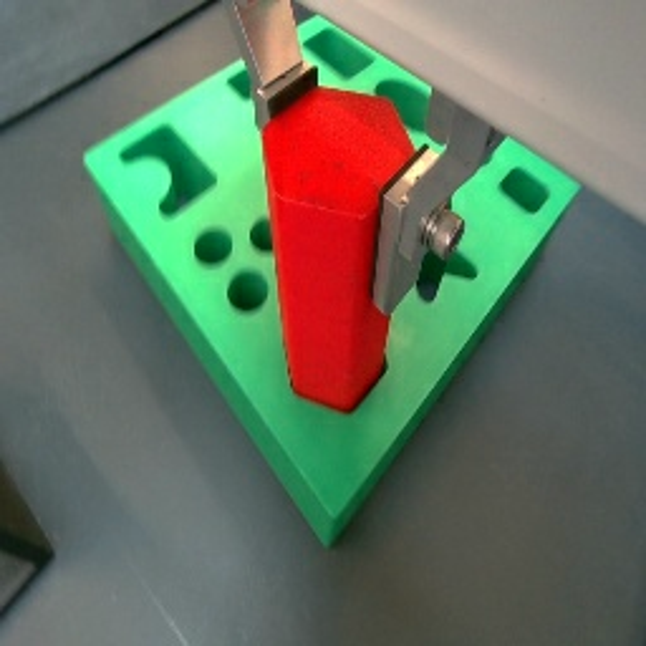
Input: Now determine: the spot at [569, 256] or the spot at [150, 392], which is farther from the camera?
(A) the spot at [569, 256]
(B) the spot at [150, 392]
Output: A
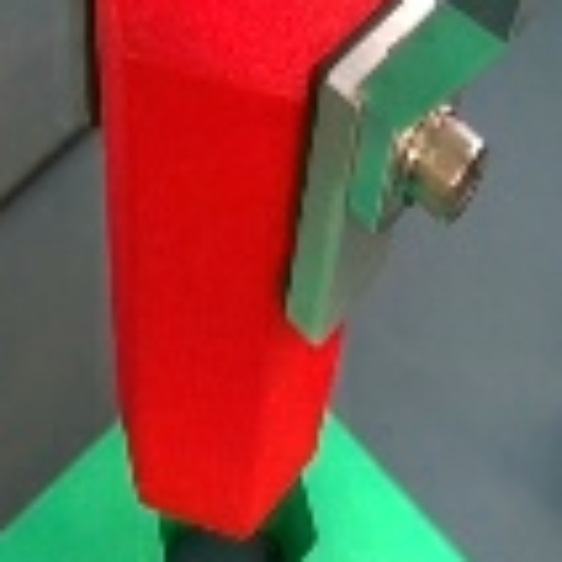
Input: Now determine: the spot at [516, 384] or the spot at [235, 559], which is farther from the camera?
(A) the spot at [235, 559]
(B) the spot at [516, 384]
Output: B
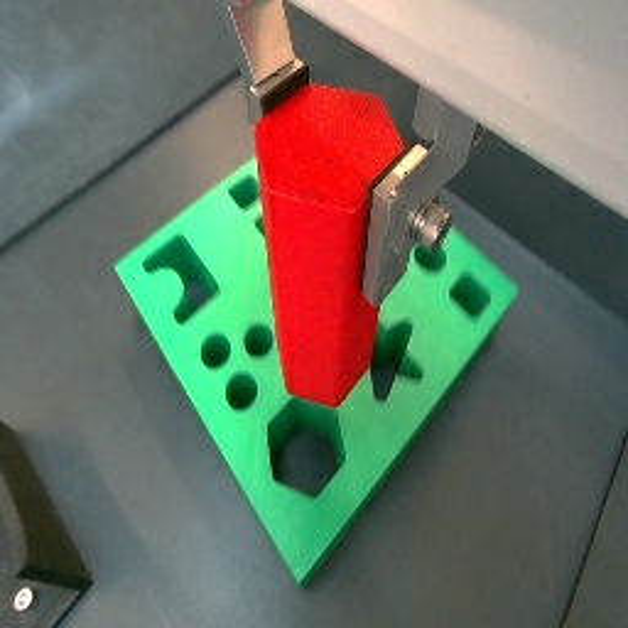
Input: Now determine: the spot at [241, 263] or the spot at [185, 45], which is farther from the camera?
(A) the spot at [185, 45]
(B) the spot at [241, 263]
Output: A
